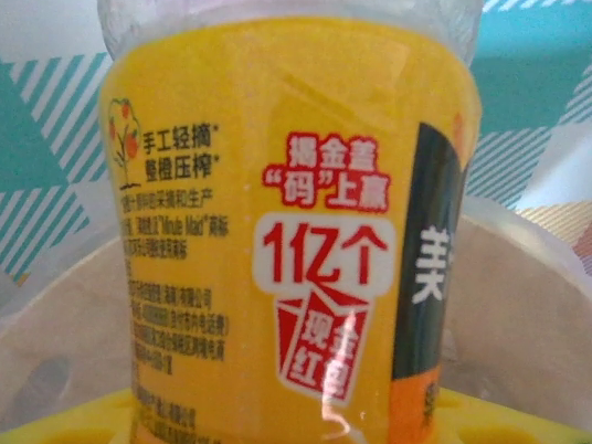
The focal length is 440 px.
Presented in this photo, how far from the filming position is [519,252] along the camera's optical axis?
0.605 ft

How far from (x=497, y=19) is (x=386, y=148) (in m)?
0.253

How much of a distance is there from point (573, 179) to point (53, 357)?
0.397 metres

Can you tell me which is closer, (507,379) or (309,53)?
(309,53)

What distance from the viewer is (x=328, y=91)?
0.051 m

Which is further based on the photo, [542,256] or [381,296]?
[542,256]

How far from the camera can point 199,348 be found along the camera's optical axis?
0.052 metres

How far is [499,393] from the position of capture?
212mm

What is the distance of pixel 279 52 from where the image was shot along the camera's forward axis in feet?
0.163

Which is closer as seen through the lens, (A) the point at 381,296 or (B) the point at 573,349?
(A) the point at 381,296

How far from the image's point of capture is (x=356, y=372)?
0.052 meters

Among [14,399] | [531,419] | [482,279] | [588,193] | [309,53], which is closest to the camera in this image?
[309,53]

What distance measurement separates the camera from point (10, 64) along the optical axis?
0.231 meters

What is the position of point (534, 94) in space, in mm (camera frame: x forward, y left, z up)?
(300, -161, 86)

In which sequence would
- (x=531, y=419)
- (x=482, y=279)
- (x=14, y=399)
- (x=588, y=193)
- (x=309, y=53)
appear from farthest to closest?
(x=588, y=193) > (x=482, y=279) > (x=14, y=399) > (x=531, y=419) > (x=309, y=53)

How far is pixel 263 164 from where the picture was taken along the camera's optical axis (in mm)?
50

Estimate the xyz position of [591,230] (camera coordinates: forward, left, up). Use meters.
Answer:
(0.426, -0.286, -0.008)

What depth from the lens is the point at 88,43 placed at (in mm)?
230

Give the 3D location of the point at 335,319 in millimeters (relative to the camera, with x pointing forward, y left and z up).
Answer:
(52, -5, -12)

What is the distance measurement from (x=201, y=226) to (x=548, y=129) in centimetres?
34.4

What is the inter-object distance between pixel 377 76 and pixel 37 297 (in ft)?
0.572

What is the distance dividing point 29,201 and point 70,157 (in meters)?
0.053
